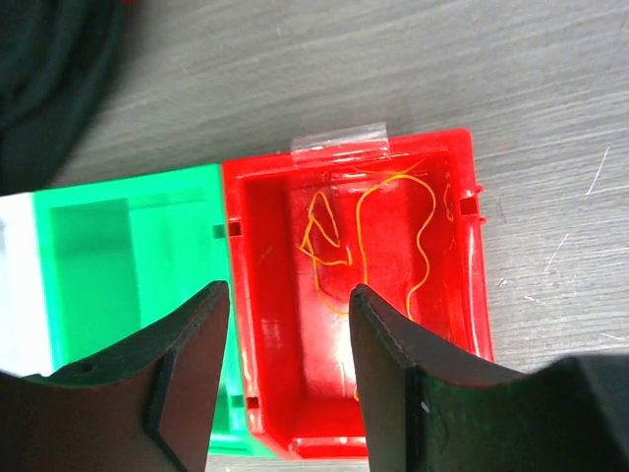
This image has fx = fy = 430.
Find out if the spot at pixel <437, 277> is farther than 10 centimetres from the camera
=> Yes.
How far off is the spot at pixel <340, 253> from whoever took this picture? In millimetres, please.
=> About 278 millimetres from the camera.
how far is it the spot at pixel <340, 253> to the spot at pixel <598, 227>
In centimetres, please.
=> Around 15.0 centimetres, point to point.
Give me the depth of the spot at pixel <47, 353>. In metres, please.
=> Approximately 0.241 metres.
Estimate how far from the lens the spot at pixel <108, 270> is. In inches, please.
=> Estimated at 11.1 inches.
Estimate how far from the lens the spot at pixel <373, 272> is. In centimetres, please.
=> The camera is 27.4 centimetres from the spot at pixel <373, 272>.
